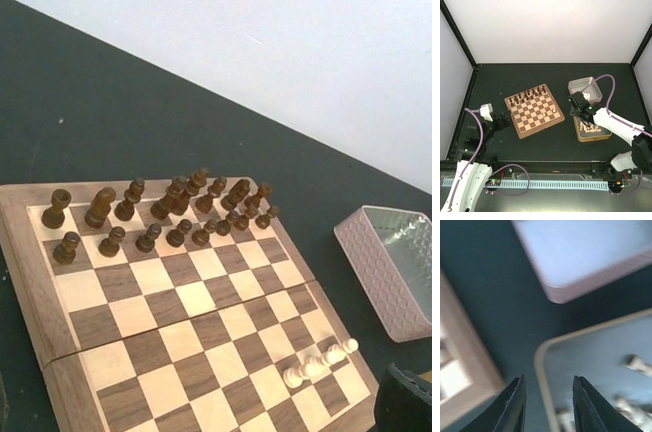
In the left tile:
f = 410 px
Operator: Given the gripper's current pointing direction, how far ahead of the fingertips is the board seen at (167, 341), in cm? Round it.
Robot: 17 cm
Operator: Find the left/right offset of the board seen at (167, 341) relative to the tips of the gripper. Answer in cm. Round it.
Robot: left 2 cm
